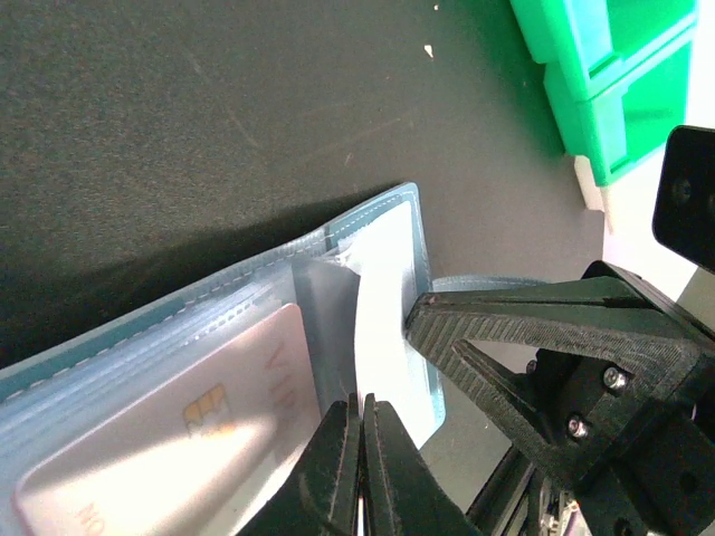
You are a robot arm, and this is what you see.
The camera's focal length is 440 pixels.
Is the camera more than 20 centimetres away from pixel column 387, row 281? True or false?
False.
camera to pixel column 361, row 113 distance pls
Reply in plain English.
The scene depth at pixel column 361, row 113 is 13.1 centimetres.
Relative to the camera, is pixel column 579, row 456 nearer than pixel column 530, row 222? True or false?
True.
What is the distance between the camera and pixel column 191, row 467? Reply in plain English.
Pixel column 191, row 467 has a depth from the camera of 8.8 centimetres.
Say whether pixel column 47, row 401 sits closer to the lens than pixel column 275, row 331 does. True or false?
True.
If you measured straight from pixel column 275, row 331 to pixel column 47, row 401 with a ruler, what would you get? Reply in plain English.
From pixel column 275, row 331 to pixel column 47, row 401 it is 4.7 centimetres.
